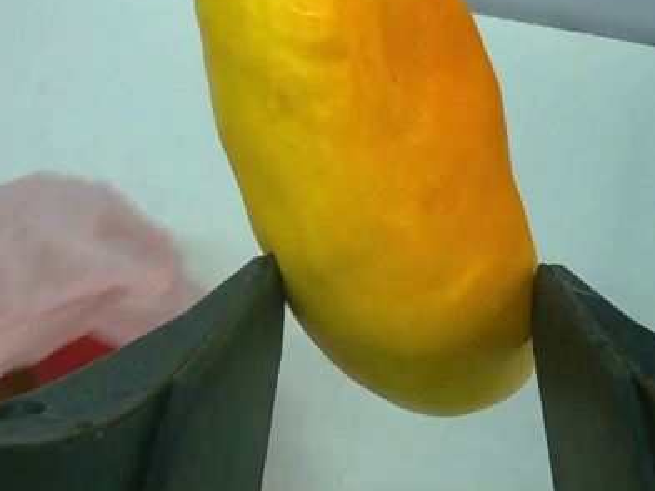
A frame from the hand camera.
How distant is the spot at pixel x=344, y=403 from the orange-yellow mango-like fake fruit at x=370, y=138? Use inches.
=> 13.0 inches
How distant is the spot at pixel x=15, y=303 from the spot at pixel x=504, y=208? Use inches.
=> 8.7 inches
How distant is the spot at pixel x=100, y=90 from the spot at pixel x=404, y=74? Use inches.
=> 21.2 inches
